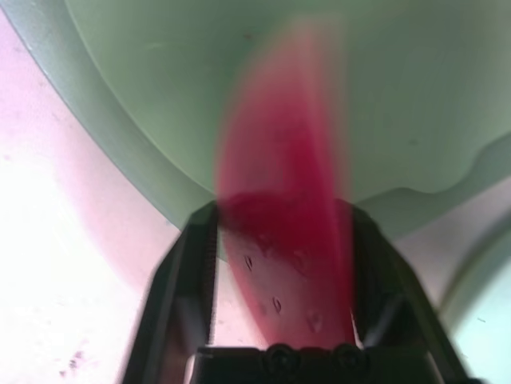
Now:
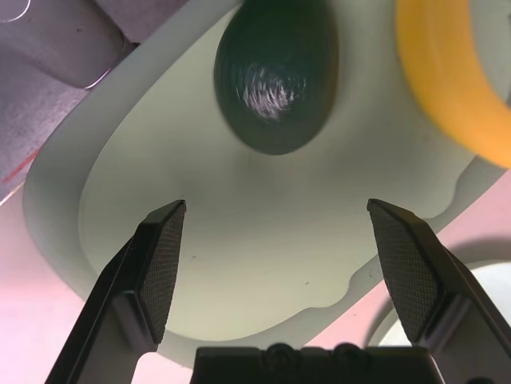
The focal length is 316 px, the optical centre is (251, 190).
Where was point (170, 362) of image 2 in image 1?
hidden
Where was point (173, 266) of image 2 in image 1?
on the gripper
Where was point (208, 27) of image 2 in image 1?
out of view
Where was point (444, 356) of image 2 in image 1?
on the gripper
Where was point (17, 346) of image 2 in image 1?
out of view
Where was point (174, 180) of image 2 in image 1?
out of view
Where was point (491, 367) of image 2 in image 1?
on the gripper
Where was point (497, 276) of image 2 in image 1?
out of view
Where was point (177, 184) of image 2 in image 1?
out of view
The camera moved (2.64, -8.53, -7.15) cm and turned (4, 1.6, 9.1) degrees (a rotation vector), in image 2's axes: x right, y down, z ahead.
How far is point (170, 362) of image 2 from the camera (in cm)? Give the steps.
Match in image 1: hidden, so can't triangulate
Estimated depth: about 22.4 cm
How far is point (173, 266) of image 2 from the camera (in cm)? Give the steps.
Match in image 1: it moves with the camera, so can't triangulate
Estimated depth: about 11.2 cm
